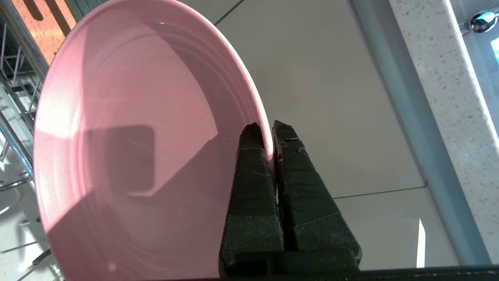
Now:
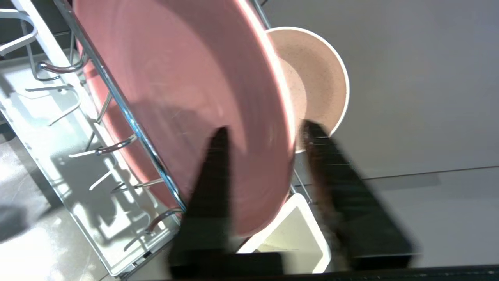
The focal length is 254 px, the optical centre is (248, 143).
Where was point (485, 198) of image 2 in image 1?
[351, 219]
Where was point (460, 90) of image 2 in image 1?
[326, 135]
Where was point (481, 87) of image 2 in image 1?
[337, 134]
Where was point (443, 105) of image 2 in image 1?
[317, 145]
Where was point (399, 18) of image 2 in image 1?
[282, 77]
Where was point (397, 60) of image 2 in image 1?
[283, 108]
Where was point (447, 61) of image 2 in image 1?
[315, 113]
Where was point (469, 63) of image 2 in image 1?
[328, 116]
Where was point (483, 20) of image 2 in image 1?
[331, 87]
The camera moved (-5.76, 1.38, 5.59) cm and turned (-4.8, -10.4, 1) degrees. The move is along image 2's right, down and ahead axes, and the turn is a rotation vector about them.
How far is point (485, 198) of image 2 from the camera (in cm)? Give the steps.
In image 1: (351, 219)
Lens distortion: small
Corrected for the turn = (351, 219) rotated by (4.8, 10.4, -1) degrees = (408, 200)
Parallax in x = 408 - 485 = -77 px
Pixels from centre = 408 - 248 = 160 px
Depth = (focal length * move right - pixels from centre * move ahead) / parallax = (254 * (-5.76) - 160 * 5.59) / (-77) = (-1463.04 - 894.4) / (-77) = -2357.44 / (-77) = 30.6 cm
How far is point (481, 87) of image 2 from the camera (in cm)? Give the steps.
In image 1: (337, 134)
Lens distortion: small
Corrected for the turn = (337, 134) rotated by (4.8, 10.4, -1) degrees = (393, 109)
Parallax in x = 393 - 481 = -88 px
Pixels from centre = 393 - 248 = 145 px
Depth = (focal length * move right - pixels from centre * move ahead) / parallax = (254 * (-5.76) - 145 * 5.59) / (-88) = (-1463.04 - 810.55) / (-88) = -2273.59 / (-88) = 25.8 cm
